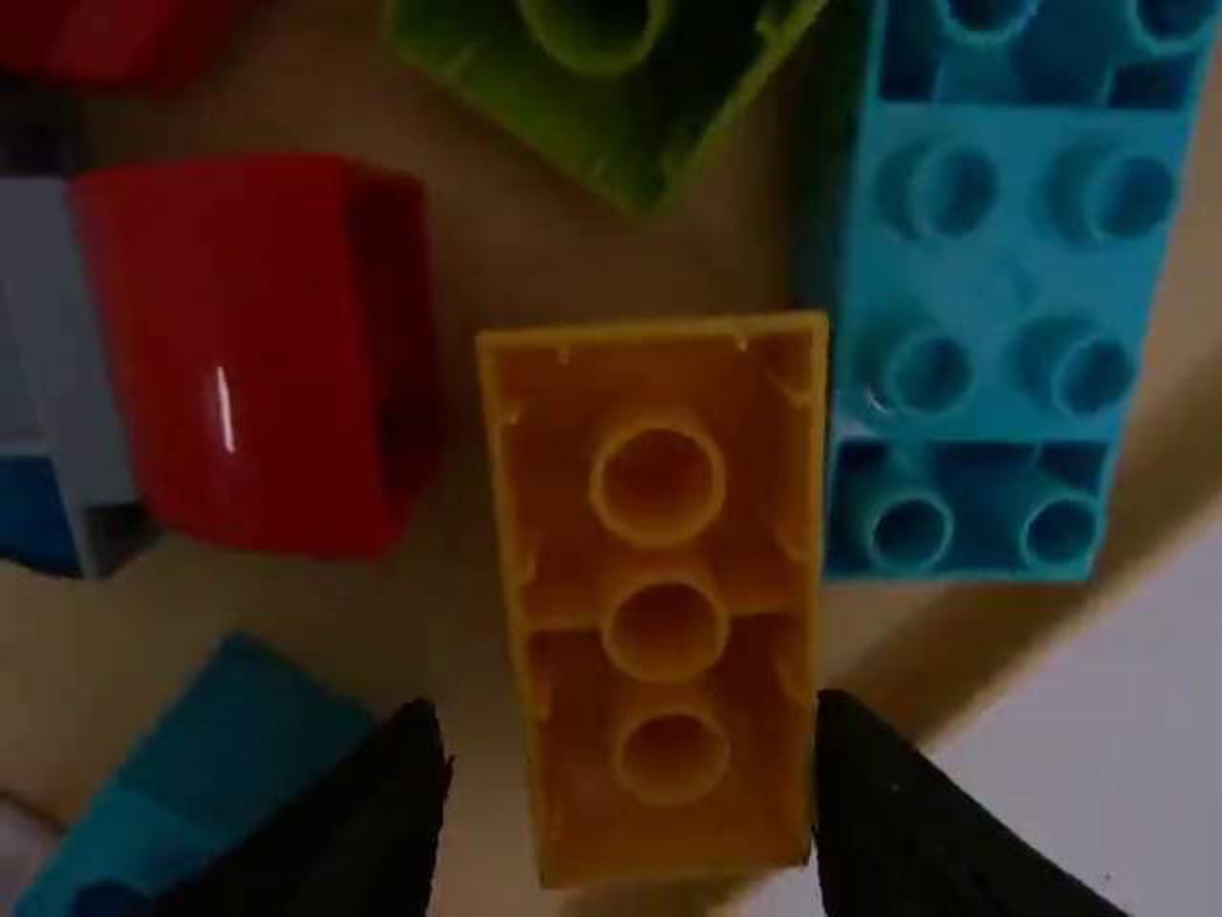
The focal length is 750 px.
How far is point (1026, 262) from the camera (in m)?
0.070
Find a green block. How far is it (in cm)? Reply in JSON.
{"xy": [621, 90], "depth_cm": 7.3}
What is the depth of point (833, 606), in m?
0.101
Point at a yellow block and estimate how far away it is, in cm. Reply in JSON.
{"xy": [655, 447], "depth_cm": 7.0}
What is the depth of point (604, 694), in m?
0.075
